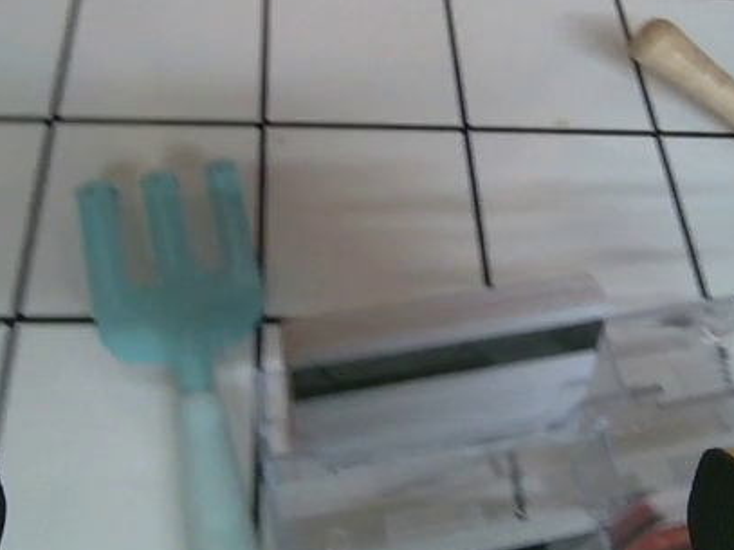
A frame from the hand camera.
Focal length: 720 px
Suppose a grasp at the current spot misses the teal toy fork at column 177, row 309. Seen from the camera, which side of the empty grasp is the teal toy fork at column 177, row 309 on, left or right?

left

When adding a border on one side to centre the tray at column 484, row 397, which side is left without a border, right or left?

left

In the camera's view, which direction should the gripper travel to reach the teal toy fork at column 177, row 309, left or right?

left

